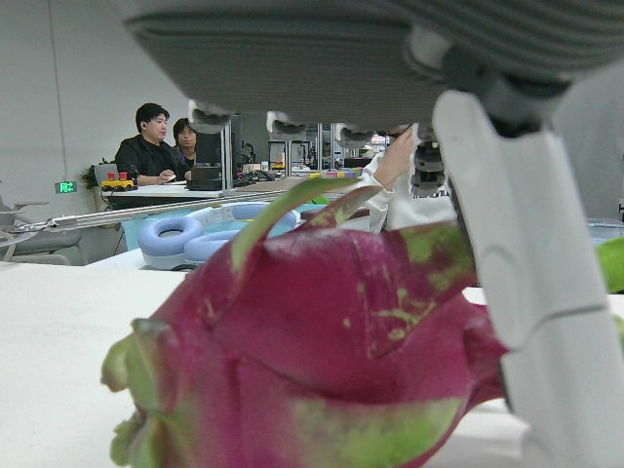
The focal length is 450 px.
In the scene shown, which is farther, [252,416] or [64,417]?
[64,417]

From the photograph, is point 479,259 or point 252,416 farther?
point 252,416

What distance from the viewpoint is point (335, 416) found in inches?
4.86

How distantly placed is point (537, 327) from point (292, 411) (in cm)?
8.0

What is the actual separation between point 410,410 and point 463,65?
9.3 cm

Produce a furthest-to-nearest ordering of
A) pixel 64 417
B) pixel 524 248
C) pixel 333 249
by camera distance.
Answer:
pixel 64 417
pixel 333 249
pixel 524 248

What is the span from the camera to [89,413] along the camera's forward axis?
0.229m

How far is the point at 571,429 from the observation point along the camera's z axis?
0.204 feet

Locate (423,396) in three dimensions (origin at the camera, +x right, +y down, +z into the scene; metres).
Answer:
(0.031, 0.047, 0.129)

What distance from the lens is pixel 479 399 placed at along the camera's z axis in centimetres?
16.6

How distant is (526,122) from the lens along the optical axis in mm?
70

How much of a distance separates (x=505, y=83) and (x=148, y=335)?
0.122m

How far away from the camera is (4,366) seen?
0.921 ft

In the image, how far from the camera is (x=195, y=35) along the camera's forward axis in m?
0.076

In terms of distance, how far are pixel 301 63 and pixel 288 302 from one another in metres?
0.076

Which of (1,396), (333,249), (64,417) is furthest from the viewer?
(1,396)

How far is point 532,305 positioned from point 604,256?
89 mm

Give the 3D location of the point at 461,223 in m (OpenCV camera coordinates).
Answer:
(0.026, -0.001, 0.080)

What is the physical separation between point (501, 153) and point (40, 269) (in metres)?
0.566

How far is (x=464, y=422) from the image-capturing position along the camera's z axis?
221 mm

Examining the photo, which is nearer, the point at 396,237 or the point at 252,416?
the point at 252,416

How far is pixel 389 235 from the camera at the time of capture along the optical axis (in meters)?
0.159

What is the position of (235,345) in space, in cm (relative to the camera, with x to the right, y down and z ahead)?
(-2.3, 3.4, 13.5)
